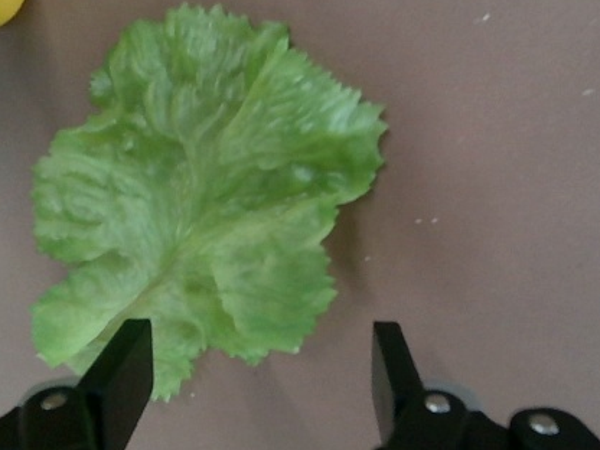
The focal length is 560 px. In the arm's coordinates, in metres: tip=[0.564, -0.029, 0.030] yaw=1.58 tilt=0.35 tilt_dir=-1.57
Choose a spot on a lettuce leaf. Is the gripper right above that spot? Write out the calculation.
Lettuce leaf: at (205, 192)
Going straight down, the gripper lands at: (287, 322)
Offset right in the picture ≈ -0.033 m
Offset up in the picture ≈ 0.040 m
Picture right, in the arm's axes = (cos(yaw), sin(yaw)) = (cos(1.58), sin(1.58)) = (-0.009, 1.000)
Picture up, in the arm's axes = (-sin(yaw), cos(yaw)) = (-1.000, -0.009)
Move = offset right × picture right + offset up × picture up = -0.033 × (-0.009, 1.000) + 0.040 × (-1.000, -0.009) = (-0.040, -0.033) m
Target = tip + move = (0.564, -0.029) + (-0.040, -0.033) = (0.524, -0.062) m
Length of the move = √((-0.040)² + (-0.033)²) = 0.052 m
Lined up (within 0.02 m)? 0.052 ≥ 0.02, so no
